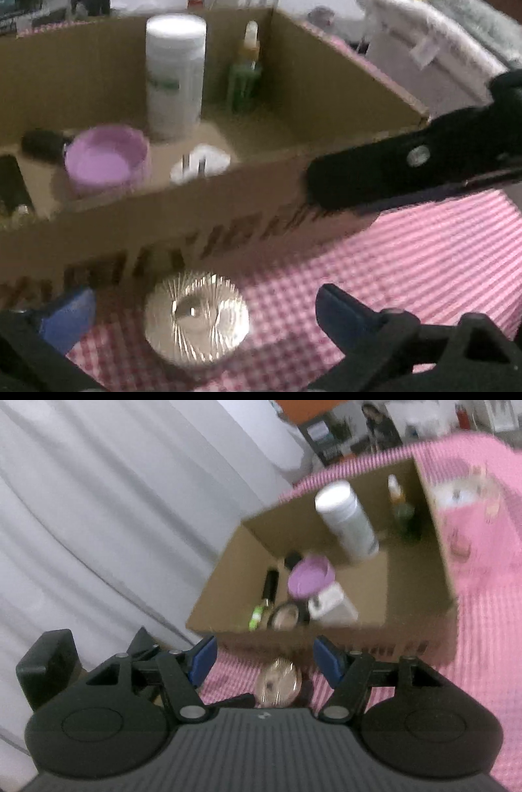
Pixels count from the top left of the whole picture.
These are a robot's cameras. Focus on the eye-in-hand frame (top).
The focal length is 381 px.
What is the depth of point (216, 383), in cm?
20.4
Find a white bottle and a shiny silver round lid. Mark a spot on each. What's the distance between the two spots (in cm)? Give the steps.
White bottle: pixel (175, 75), depth ≈ 30.9 cm
Shiny silver round lid: pixel (197, 324), depth ≈ 19.1 cm
Difference across the image ≈ 17.2 cm
Depth difference = 30.9 − 19.1 = 11.8 cm
Total distance = √(difference across the image² + depth difference²) = √(17.2² + 11.8²) = 20.9 cm
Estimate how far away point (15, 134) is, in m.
0.33
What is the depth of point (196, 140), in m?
0.36
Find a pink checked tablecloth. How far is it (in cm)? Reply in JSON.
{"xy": [431, 260], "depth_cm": 28.0}
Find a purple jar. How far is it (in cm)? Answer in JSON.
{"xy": [107, 164], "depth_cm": 31.7}
